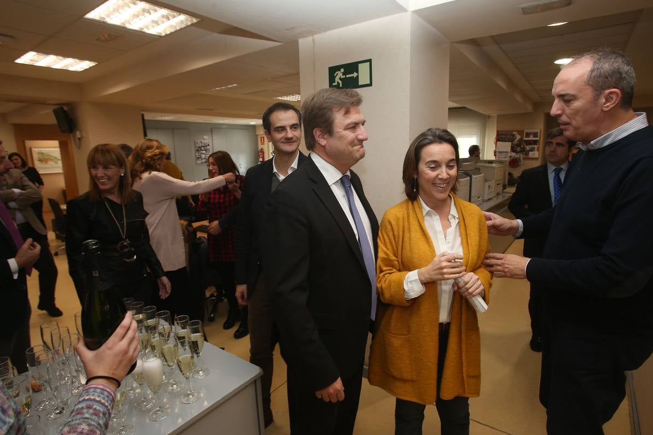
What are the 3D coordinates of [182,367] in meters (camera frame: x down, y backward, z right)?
(0.54, -1.29, -0.52)

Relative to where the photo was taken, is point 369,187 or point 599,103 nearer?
point 599,103

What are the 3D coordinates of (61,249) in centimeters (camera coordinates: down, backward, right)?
(60, -670, -489)

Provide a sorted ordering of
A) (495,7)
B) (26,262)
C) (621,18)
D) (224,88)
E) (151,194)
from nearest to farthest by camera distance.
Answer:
(26,262), (495,7), (151,194), (621,18), (224,88)

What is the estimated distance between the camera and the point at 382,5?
7.24 feet

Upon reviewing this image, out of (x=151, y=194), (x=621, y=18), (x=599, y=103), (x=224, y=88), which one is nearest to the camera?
(x=599, y=103)

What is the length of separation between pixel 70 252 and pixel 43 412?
1052 millimetres

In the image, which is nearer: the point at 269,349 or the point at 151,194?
the point at 269,349

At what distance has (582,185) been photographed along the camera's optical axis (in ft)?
4.12

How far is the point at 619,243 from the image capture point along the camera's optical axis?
1093 millimetres

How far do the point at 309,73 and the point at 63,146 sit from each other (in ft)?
37.6

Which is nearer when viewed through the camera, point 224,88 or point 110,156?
point 110,156

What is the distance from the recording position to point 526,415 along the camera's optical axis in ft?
7.21

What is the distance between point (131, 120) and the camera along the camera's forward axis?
724cm

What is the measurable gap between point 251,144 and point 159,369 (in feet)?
48.7

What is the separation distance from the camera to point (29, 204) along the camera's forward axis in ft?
11.0

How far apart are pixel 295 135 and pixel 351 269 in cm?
105

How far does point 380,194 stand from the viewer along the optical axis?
2590mm

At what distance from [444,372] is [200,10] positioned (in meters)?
2.41

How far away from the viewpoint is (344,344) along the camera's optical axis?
136 centimetres

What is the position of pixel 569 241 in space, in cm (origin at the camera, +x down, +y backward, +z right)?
(9, -128, 90)

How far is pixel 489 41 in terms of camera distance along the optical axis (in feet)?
13.2

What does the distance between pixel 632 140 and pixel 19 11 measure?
178 inches
